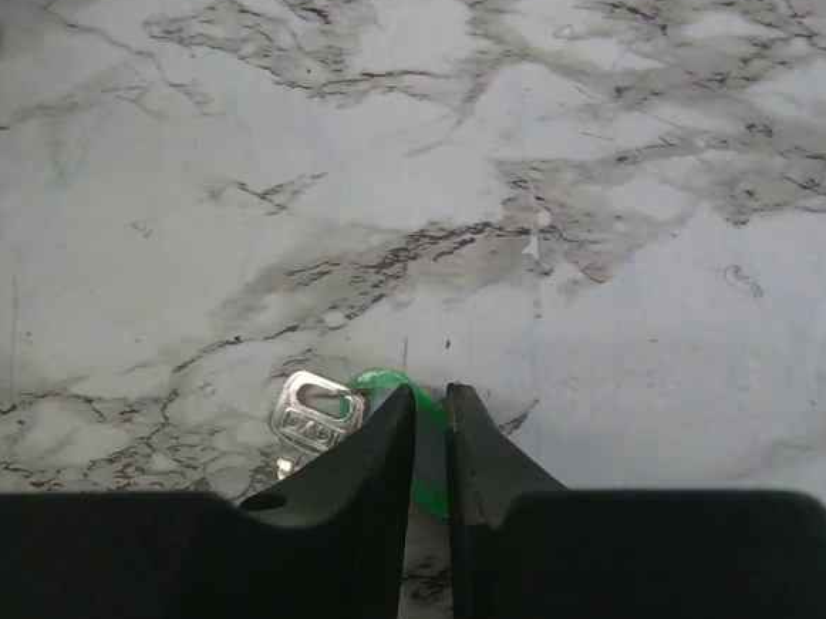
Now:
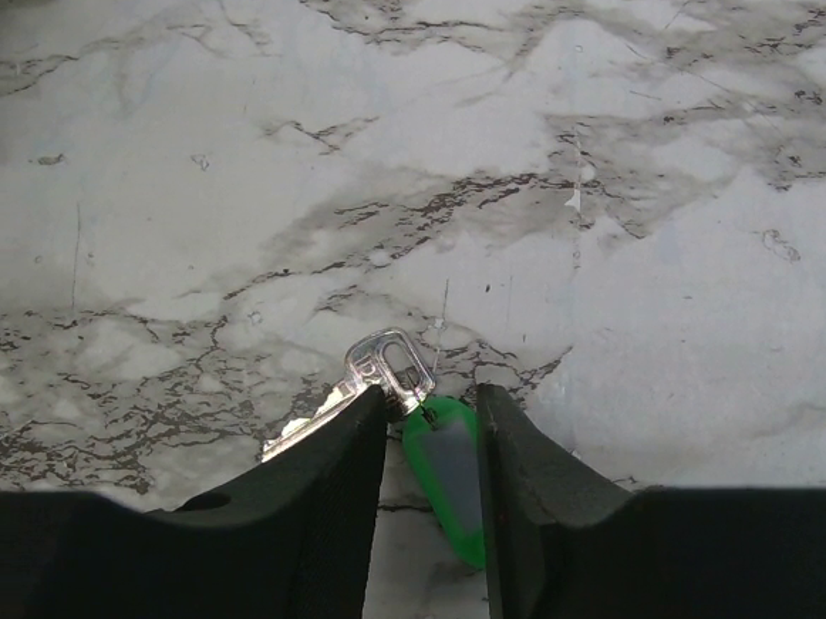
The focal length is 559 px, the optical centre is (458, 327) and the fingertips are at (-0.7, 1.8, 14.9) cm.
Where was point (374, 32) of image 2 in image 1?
[317, 85]
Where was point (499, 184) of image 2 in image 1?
[454, 235]
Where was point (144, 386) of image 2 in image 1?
[91, 470]
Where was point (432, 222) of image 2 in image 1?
[387, 278]
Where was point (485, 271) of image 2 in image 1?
[444, 326]
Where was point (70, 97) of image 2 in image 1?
[2, 168]
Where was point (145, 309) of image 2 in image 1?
[90, 388]
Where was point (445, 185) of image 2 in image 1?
[398, 239]
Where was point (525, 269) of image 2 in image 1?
[485, 322]
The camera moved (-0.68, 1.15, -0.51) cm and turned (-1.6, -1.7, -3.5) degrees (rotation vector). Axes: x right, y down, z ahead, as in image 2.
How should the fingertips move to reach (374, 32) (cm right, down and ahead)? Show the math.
In image 1: (317, 85)
Lens distortion: small
Corrected for the turn = (317, 85) rotated by (1.6, 1.7, 3.5) degrees = (348, 60)
Parallax in y = 60 - 32 = 28 px
Pixels from centre = 60 - 327 = -267 px
Depth = (focal length × move down - pixels from centre × move ahead) / parallax = (559 × 1.15 - (-267) × (-0.51)) / 28 = (642.85 - 136.17) / 28 = 506.68 / 28 = 18.1 cm
Right of the camera ≈ -2.8 cm
Down from the camera ≈ -9.7 cm
From the fingertips = (right, down, depth) - fingertips = (-2.8, -9.7, 18.1) - (-0.7, 1.8, 14.9) = (-2.1, -11.5, 3.2) cm
Between the fingers? no
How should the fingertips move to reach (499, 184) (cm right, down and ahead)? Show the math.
In image 1: (454, 235)
Lens distortion: small
Corrected for the turn = (454, 235) rotated by (1.6, 1.7, 3.5) degrees = (477, 219)
Parallax in y = 219 - 184 = 35 px
Pixels from centre = 219 - 327 = -108 px
Depth = (focal length × move down - pixels from centre × move ahead) / parallax = (559 × 1.15 - (-108) × (-0.51)) / 35 = (642.85 - 55.08) / 35 = 587.77 / 35 = 16.8 cm
Right of the camera = (x - centre x) × depth / focal length = (499 - 458) × 16.8 / 559 = 1.2 cm
Down from the camera = (y - centre y) × depth / focal length = (184 - 327) × 16.8 / 559 = -4.3 cm
From the fingertips = (right, down, depth) - fingertips = (1.2, -4.3, 16.8) - (-0.7, 1.8, 14.9) = (1.9, -6.1, 1.9) cm
Between the fingers? no
